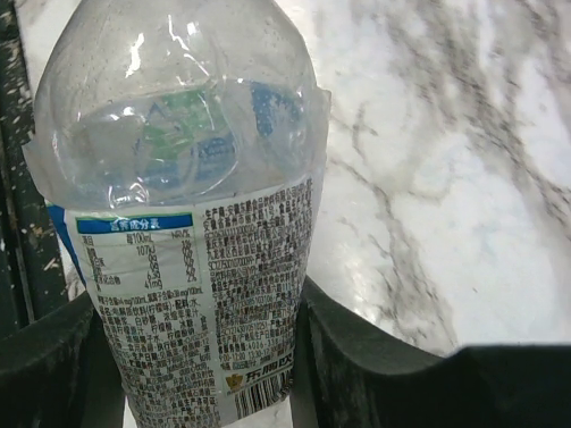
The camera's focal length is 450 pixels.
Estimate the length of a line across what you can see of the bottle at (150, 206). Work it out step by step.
True size: about 5.3 cm
Endpoints: (46, 197), (313, 222)
Apparent size = sqrt((313 - 46)^2 + (222 - 197)^2) = 268 px
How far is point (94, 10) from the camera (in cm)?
8.8
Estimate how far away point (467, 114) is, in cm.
25.0
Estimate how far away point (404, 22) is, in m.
0.26
